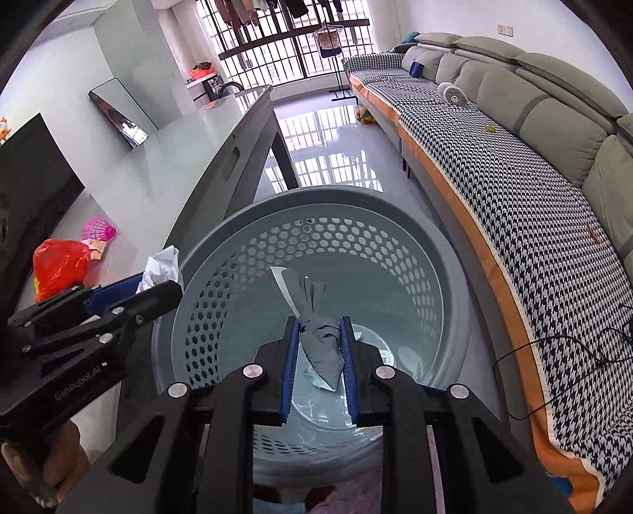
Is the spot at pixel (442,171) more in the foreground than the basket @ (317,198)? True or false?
false
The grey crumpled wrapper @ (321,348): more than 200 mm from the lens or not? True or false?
false
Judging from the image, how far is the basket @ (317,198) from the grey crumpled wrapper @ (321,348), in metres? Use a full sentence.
Measured in 3D, the distance from the basket @ (317,198) to the grey crumpled wrapper @ (321,348) is 0.167 m.
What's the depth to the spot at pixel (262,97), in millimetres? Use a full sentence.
The distance from the camera to the spot at pixel (262,97) is 569 mm.
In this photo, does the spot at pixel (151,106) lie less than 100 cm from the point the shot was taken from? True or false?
false
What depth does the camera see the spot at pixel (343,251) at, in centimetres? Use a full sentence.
The spot at pixel (343,251) is at a depth of 27.7 cm.
